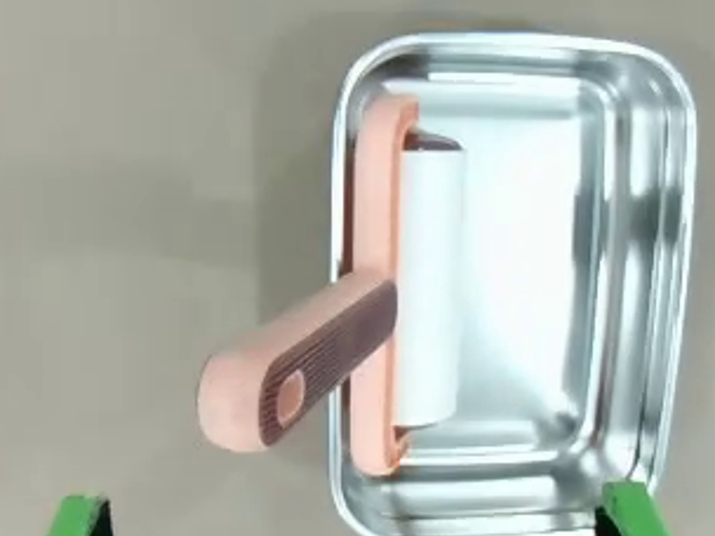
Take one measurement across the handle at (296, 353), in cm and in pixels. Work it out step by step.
Actual size ~ 2.2 cm
Endpoints: (276, 320), (322, 396)
Size in the image = sqrt((322 - 276)**2 + (396 - 320)**2) = 89 px
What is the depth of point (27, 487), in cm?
34.8
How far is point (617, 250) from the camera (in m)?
0.336
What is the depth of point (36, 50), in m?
0.314
